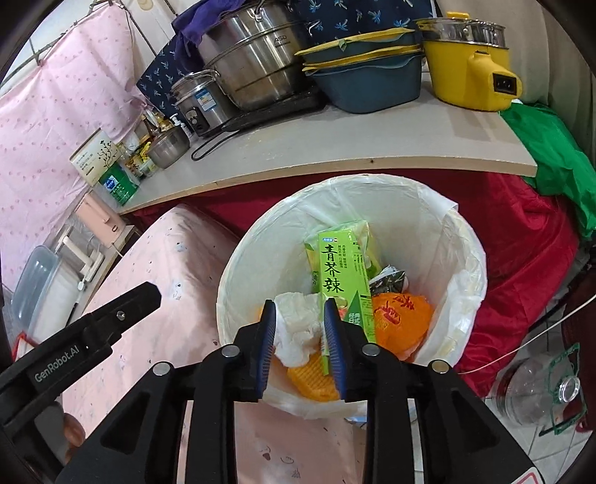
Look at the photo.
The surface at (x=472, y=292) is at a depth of 12.0 centimeters.
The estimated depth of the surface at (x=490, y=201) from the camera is 28.7 centimeters.
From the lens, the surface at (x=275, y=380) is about 16.8 centimeters away.
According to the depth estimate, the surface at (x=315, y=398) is 15.4 centimeters from the camera.
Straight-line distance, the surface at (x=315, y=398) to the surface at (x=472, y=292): 13.9 centimeters.
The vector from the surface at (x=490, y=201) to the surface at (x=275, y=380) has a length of 40.9 centimeters.
